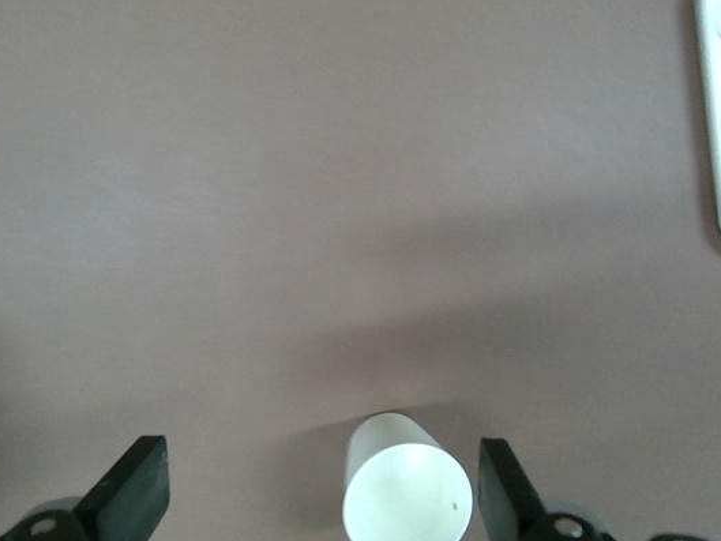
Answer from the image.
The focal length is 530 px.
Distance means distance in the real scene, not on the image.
| the spot at pixel (615,240) to the spot at pixel (507,465) straight line | 12 inches. |
| the spot at pixel (228,198) to the spot at pixel (82,513) straight line | 11 inches. |
| the spot at pixel (703,316) to the spot at pixel (91,239) straight line | 18 inches. |
